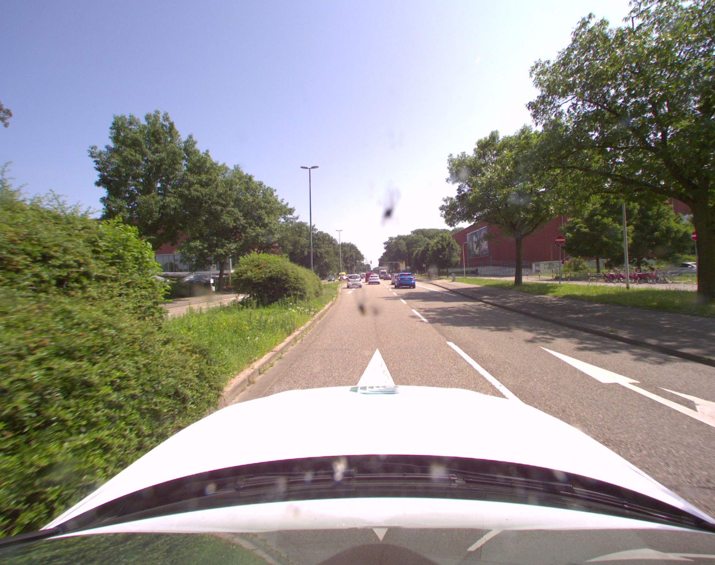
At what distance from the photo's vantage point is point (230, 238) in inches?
1424

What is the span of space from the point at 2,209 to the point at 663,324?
1111 cm

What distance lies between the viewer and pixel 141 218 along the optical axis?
72.1 feet

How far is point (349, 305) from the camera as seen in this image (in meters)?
14.6

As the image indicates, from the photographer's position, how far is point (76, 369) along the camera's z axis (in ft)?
6.60

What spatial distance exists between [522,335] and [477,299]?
9.41 meters

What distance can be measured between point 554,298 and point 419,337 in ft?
31.4

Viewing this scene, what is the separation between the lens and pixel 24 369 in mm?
1798

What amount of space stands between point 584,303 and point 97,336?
44.3 feet

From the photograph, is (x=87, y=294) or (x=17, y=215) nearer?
(x=87, y=294)

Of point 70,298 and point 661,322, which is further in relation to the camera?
point 661,322

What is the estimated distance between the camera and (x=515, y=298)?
14212 mm

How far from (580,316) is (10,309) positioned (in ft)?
35.8

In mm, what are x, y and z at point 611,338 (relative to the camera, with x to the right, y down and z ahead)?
(5624, 1210, 6476)

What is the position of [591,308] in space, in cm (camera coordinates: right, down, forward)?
(781, 84, 975)

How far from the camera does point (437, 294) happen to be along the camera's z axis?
70.2 feet

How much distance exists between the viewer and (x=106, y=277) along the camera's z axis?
3.32m

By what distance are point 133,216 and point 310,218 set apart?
11632 millimetres

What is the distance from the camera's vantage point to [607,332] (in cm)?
661

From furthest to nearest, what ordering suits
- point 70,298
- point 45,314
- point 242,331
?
point 242,331
point 70,298
point 45,314

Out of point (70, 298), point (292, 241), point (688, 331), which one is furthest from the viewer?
point (292, 241)

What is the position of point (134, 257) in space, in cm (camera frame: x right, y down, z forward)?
(-262, -30, 369)

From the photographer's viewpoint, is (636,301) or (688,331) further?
(636,301)
